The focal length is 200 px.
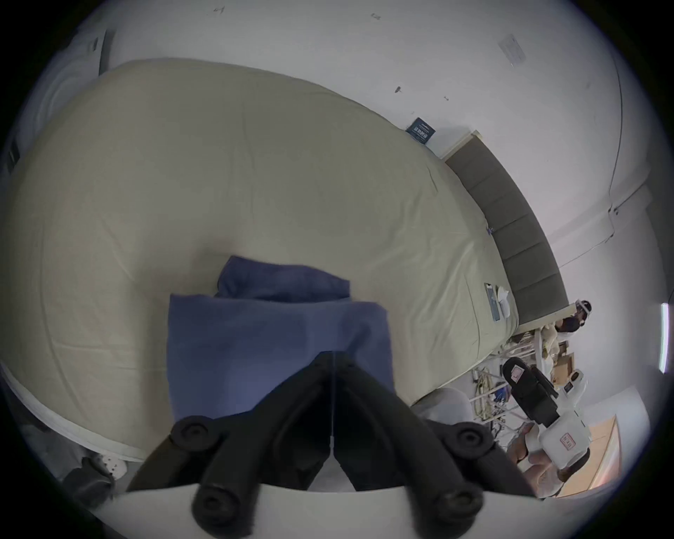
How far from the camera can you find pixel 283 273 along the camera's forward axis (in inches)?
8.55

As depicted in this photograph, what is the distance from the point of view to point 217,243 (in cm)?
19.5

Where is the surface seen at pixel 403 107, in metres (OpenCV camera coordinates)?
(0.365, -0.908, 0.827)

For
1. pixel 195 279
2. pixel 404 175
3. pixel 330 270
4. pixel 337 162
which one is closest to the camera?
pixel 195 279

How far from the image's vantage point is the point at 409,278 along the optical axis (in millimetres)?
347

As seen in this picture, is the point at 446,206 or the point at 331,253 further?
the point at 446,206

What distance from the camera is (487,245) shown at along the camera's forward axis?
72.9cm

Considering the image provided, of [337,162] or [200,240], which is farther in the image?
[337,162]

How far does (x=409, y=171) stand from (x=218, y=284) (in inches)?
24.83

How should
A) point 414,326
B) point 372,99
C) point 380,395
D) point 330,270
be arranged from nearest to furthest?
point 380,395 < point 330,270 < point 414,326 < point 372,99

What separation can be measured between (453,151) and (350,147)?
3.549 feet

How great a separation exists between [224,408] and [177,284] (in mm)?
125

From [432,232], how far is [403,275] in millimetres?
220

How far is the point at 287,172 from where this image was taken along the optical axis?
0.958 feet

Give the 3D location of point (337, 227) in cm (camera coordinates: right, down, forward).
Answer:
(0.0, -6.5, 29.9)

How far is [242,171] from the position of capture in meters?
0.248

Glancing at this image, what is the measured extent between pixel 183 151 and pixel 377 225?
0.355m

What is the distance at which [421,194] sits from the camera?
54.1 centimetres

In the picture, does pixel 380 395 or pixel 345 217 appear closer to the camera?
pixel 380 395

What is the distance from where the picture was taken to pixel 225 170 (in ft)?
0.764

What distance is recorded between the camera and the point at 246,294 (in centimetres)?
18.6

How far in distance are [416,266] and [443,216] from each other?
317 millimetres

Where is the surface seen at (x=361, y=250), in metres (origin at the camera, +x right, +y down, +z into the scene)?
(0.037, -0.031, 0.306)
